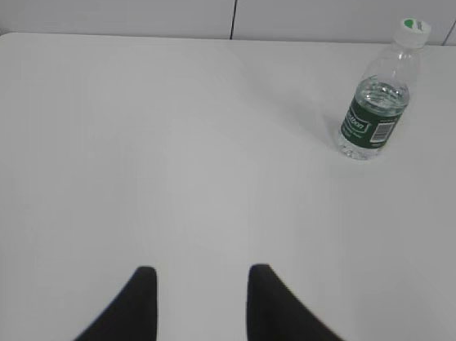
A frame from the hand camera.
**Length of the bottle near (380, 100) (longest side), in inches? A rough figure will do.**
7 inches

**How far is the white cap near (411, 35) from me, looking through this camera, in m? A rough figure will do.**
0.43 meters

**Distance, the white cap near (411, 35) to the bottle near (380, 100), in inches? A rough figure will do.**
3 inches

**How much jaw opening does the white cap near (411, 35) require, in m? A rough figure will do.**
0.03 meters

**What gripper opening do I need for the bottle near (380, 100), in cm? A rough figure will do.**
6 centimeters

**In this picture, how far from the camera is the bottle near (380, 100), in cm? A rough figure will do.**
47 centimeters

